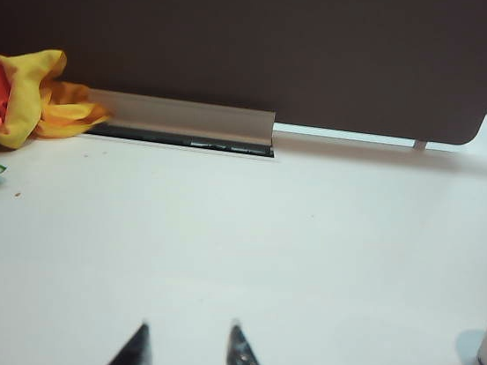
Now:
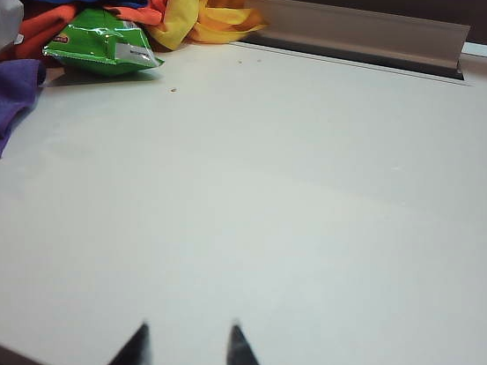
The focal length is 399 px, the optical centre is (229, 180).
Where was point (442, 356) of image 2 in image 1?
out of view
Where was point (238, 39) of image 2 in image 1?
[83, 131]
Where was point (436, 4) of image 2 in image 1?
[247, 96]
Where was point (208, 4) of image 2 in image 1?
[51, 101]
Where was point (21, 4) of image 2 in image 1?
out of view
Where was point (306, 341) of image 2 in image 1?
out of view
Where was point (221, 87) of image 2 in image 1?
[67, 186]
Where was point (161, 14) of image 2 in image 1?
[1, 119]
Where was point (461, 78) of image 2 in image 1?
[272, 155]
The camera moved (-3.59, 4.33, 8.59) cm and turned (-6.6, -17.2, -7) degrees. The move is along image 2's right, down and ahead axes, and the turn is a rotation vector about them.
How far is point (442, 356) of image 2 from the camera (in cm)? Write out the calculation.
Same point in image 1: out of view, so can't triangulate
Estimated depth ≈ 22.6 cm
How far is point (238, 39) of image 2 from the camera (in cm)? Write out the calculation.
Same point in image 1: (83, 131)
Lens distortion: small
Corrected for the turn = (83, 131) rotated by (6.6, 17.2, 7) degrees = (216, 78)
Parallax in y = 78 − 39 = 39 px
Pixels from centre = 78 − 180 = -102 px
Depth = (focal length × move down − pixels from centre × move ahead) / parallax = (399 × 4.33 − (-102) × 8.59) / 39 = (1727.67 − (-876.18)) / 39 = 2603.85 / 39 = 66.8 cm
